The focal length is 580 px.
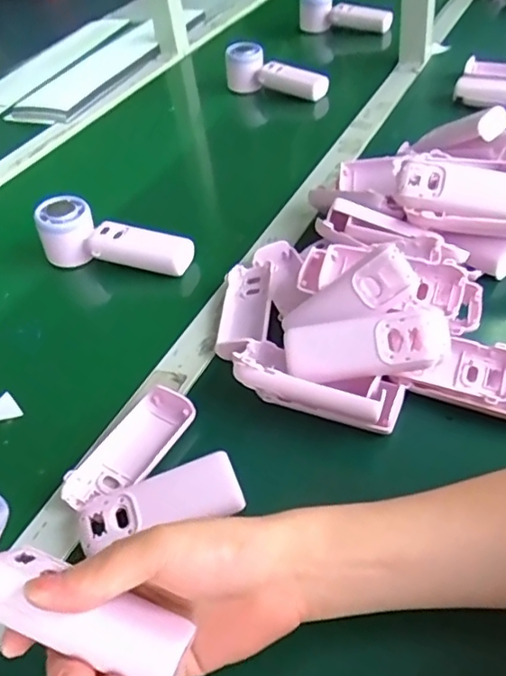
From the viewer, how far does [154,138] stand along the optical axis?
119.4 cm

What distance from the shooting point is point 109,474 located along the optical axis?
0.411m

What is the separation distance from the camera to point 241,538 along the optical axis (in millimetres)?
287

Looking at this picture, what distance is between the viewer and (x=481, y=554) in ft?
0.967

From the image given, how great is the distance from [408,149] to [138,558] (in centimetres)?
52.8

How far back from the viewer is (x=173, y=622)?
0.912 feet

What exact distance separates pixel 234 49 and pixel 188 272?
0.454 metres

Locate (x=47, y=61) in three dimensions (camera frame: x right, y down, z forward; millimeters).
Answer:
(-485, -650, 1391)

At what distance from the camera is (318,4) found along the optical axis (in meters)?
1.004

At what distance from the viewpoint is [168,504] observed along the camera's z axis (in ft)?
1.221

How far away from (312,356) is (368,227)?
15.9cm

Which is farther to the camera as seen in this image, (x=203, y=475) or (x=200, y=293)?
(x=200, y=293)

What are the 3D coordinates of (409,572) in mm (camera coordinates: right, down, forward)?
(81, 121, 298)

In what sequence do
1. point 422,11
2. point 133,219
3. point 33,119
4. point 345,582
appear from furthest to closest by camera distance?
point 133,219 > point 33,119 > point 422,11 > point 345,582

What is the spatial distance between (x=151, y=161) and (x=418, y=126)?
2.090 feet

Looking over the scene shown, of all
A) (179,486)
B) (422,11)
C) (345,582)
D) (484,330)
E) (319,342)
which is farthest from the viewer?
(422,11)

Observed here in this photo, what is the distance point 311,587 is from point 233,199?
5.101ft

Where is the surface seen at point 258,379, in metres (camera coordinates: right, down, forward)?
(0.004, 0.028, 0.400)

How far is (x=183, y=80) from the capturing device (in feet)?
3.565

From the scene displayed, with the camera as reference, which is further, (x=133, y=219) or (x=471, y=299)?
(x=133, y=219)

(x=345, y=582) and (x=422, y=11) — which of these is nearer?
(x=345, y=582)

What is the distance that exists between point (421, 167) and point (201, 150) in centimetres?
78.5

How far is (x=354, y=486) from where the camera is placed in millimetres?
425
